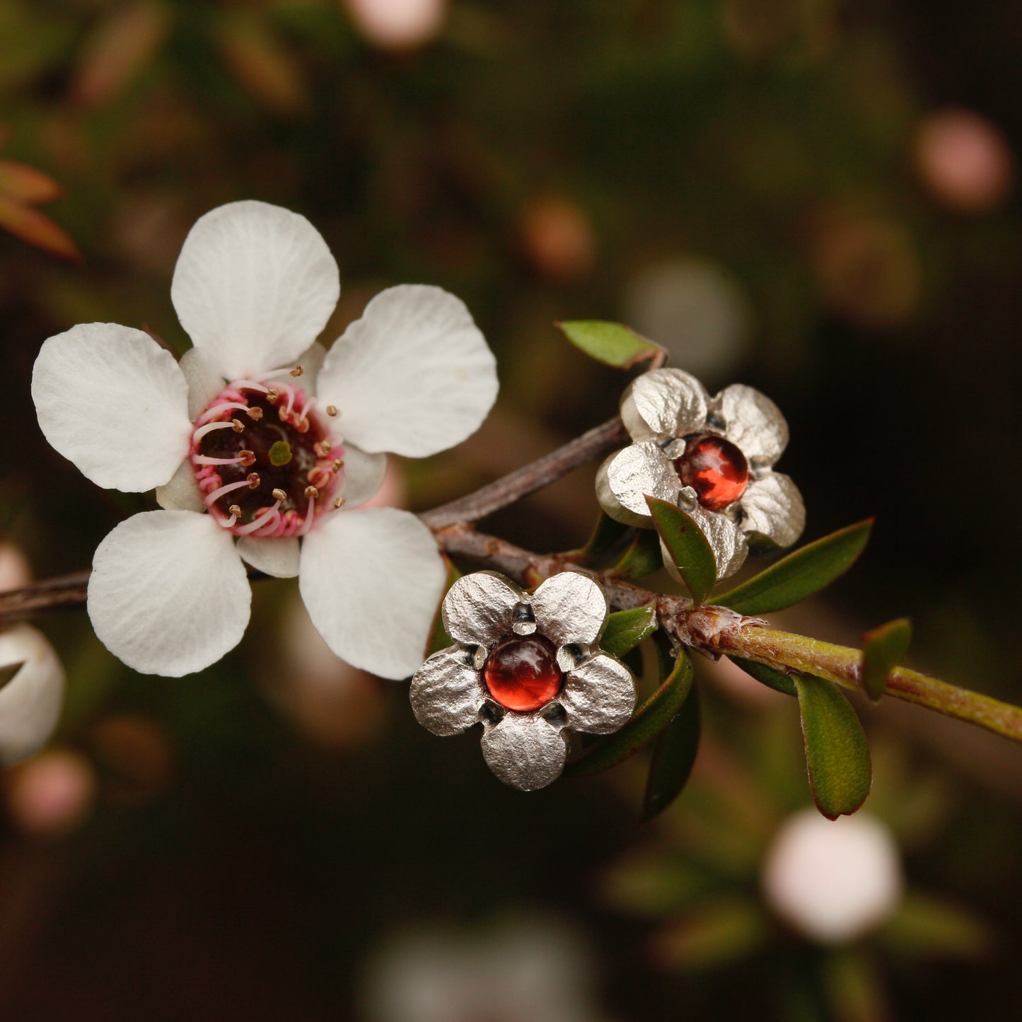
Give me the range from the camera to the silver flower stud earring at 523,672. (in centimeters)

6 cm.

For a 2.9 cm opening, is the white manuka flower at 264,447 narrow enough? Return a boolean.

True

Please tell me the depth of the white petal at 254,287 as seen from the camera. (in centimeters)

6 cm.

